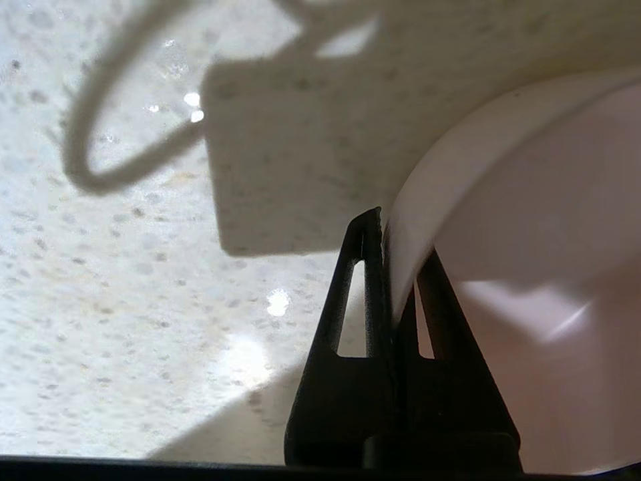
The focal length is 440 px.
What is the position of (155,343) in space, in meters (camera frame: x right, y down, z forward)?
(-0.059, 0.037, 0.158)

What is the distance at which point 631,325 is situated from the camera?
15.2cm

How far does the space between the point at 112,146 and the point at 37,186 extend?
26mm

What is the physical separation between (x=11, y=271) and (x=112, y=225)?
0.04 m

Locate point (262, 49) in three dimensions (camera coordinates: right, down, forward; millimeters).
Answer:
(-14, -47, 108)

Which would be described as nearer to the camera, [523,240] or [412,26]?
[412,26]

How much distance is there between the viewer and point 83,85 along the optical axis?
0.11 m

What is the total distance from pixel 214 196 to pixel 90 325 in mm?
68

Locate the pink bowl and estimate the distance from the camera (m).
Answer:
(576,254), 0.149 m

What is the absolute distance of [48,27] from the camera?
103mm

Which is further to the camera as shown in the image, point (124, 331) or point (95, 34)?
point (124, 331)

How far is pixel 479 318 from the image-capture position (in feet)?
0.52

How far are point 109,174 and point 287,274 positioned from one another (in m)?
0.06

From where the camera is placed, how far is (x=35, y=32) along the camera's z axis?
10.3cm

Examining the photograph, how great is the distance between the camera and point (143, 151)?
0.12m

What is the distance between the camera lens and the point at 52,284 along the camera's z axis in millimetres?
141

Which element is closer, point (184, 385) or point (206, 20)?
point (206, 20)

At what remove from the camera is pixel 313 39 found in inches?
4.25
